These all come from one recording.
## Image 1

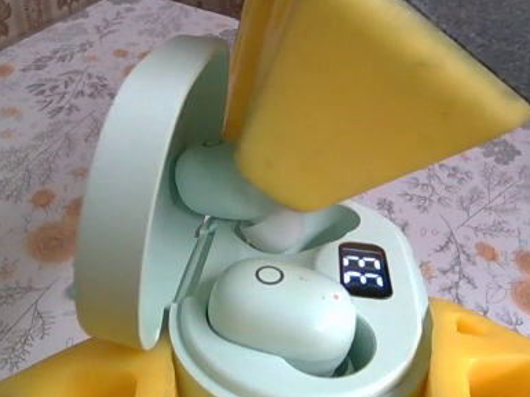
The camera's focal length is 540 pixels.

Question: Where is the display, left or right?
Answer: Right.

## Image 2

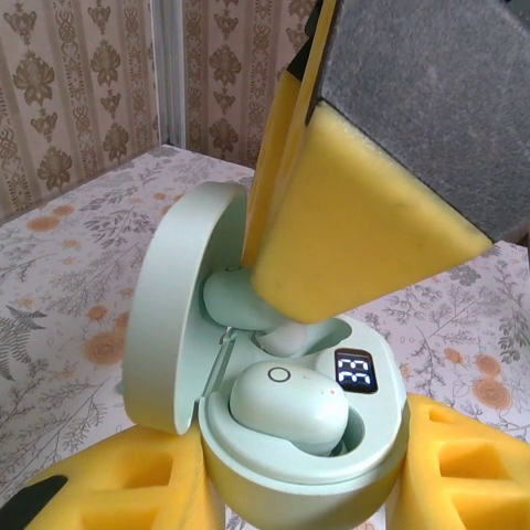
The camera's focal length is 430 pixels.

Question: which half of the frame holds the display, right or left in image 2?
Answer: Right.

